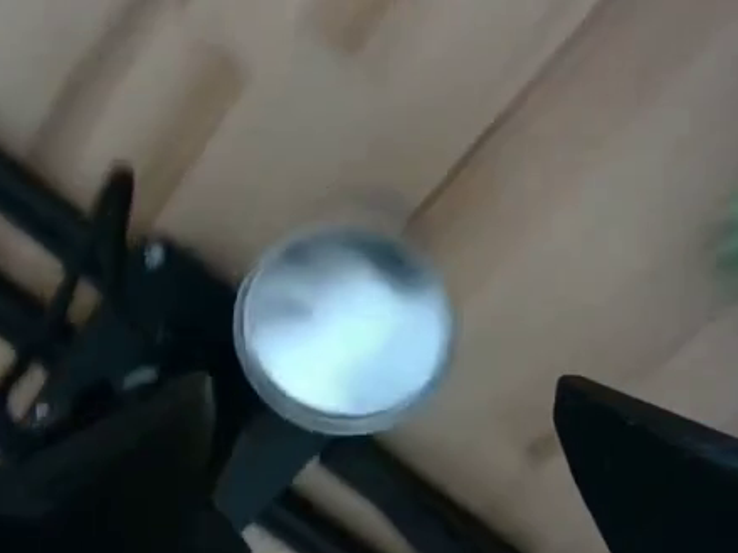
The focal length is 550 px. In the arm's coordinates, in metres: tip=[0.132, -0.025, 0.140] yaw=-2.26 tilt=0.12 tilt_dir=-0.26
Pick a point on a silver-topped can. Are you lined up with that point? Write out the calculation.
Silver-topped can: pixel (345, 328)
Where the gripper would land: (386, 313)
Error right in the image ~ -0.013 m
Error up in the image ~ -0.006 m
Image right, in the arm's axes = (cos(yaw), sin(yaw)) = (cos(-2.26), sin(-2.26)) = (-0.636, -0.772)
Image up, in the arm's axes = (-sin(yaw), cos(yaw)) = (0.772, -0.636)
Move = error right * image right + error up * image up = -0.013 * (-0.636, -0.772) + (-0.006) * (0.772, -0.636) = (0.004, 0.014) m
Target = tip + move = (0.132, -0.025) + (0.004, 0.014) = (0.136, -0.011) m
Length of the move = sqrt(0.004**2 + 0.014**2) = 0.015 m
Lined up (within 0.02 m)? 0.015 < 0.02, so yes
